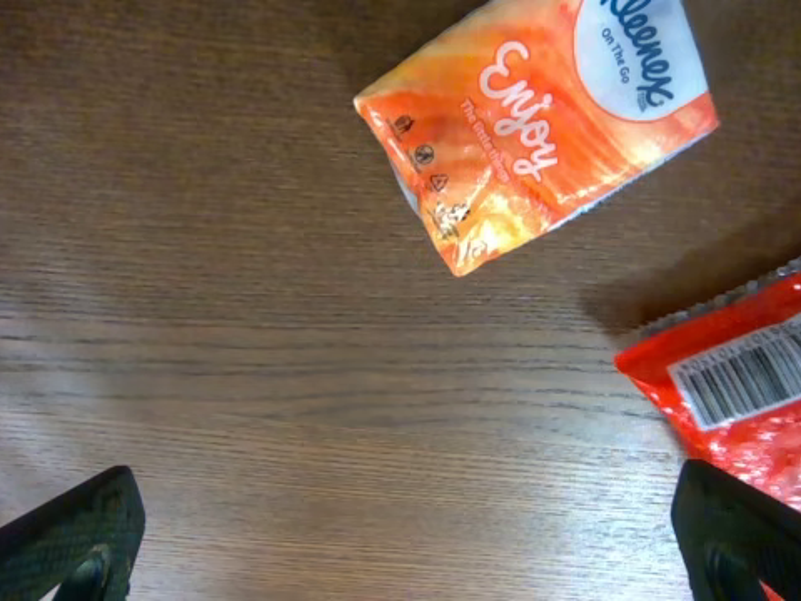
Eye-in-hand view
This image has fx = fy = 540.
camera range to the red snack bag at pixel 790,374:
152mm.
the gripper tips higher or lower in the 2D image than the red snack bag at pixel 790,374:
Lower.
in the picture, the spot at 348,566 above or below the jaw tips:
Below.
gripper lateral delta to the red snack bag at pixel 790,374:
108mm to the right.
